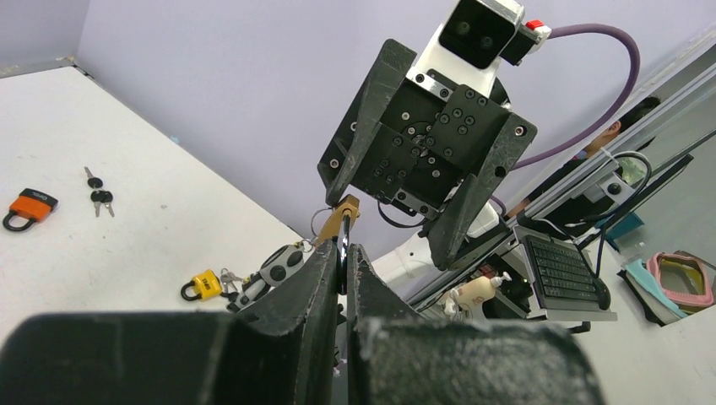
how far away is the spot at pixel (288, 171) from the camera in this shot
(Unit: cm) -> ~89.8 cm
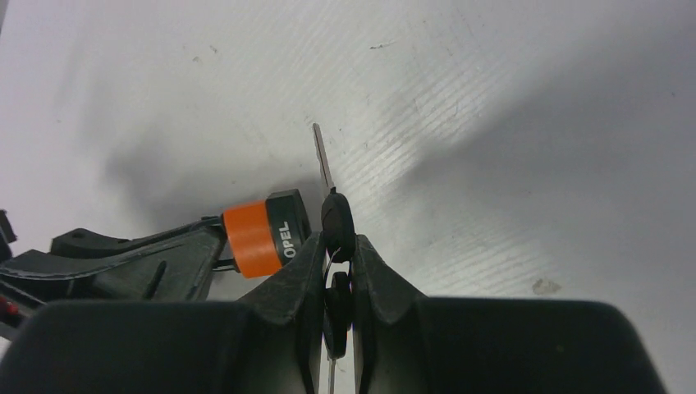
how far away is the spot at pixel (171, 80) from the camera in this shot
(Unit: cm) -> ~23.5 cm
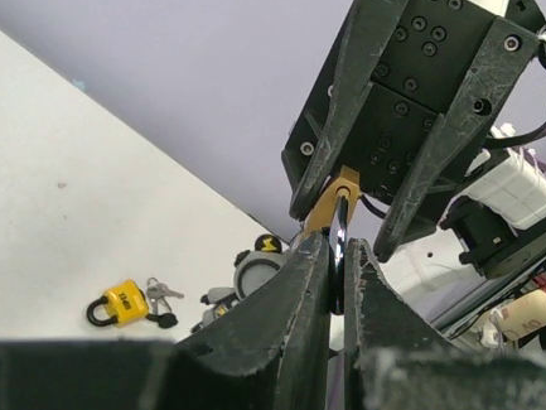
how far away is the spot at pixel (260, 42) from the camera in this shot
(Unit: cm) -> ~82.5 cm
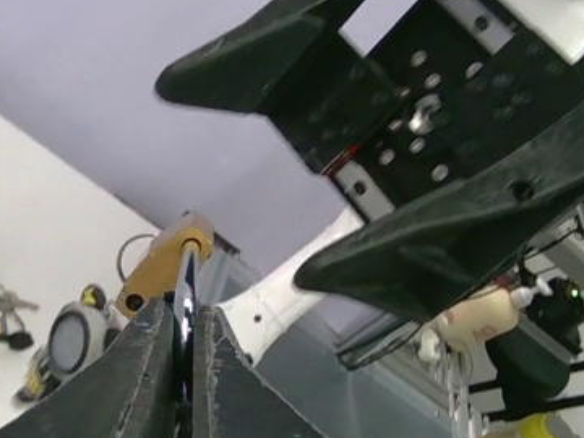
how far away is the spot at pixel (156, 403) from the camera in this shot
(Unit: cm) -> ~10.0 cm
